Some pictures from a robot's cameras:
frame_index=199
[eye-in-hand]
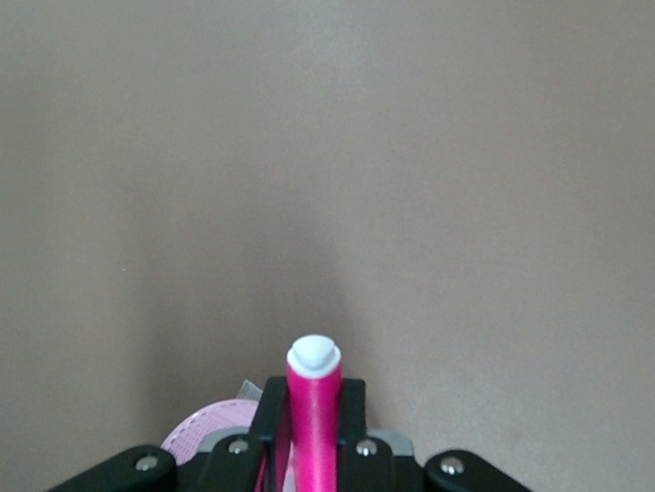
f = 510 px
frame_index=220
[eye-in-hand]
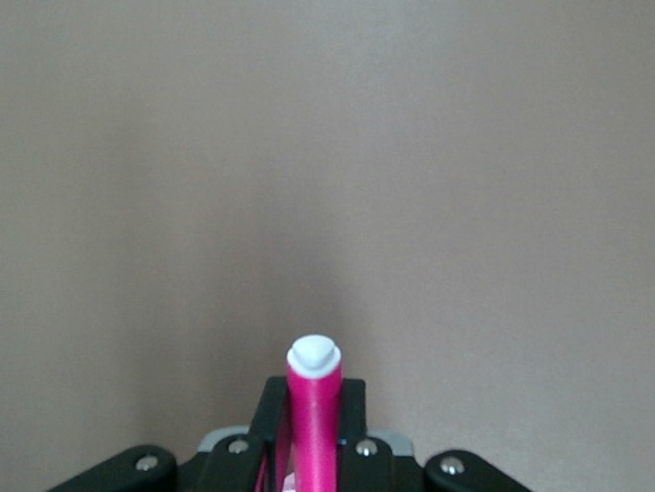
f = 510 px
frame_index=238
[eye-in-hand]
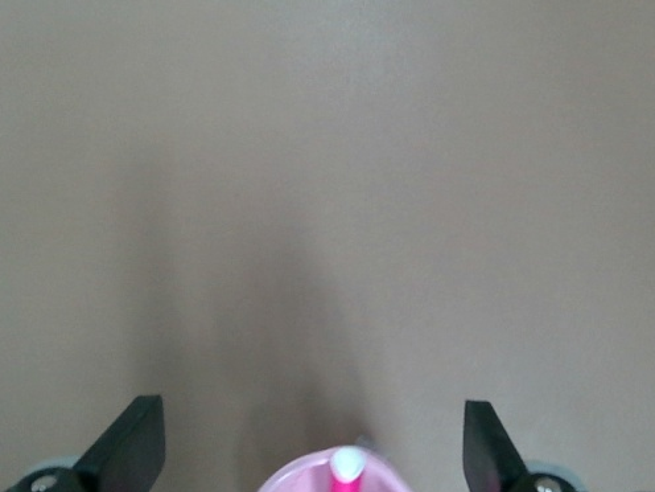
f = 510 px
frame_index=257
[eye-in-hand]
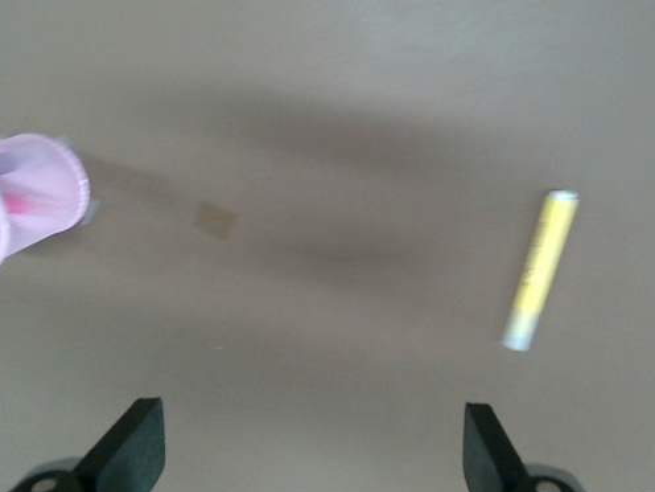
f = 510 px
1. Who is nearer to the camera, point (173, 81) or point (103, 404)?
point (173, 81)
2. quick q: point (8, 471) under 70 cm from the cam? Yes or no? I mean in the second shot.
yes
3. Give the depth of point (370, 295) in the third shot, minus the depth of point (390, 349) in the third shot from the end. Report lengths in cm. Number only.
7.4
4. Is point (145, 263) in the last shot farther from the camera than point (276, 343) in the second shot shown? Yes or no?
yes
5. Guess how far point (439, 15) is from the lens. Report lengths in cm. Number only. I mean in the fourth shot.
34.8
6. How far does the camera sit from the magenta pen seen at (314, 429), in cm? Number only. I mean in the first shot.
14.1
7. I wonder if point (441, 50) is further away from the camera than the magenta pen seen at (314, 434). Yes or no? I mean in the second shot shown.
yes
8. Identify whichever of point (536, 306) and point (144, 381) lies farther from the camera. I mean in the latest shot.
point (144, 381)
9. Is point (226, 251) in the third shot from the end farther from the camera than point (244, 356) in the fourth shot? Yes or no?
no
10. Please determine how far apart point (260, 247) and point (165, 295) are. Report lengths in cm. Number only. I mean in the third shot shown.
7.7
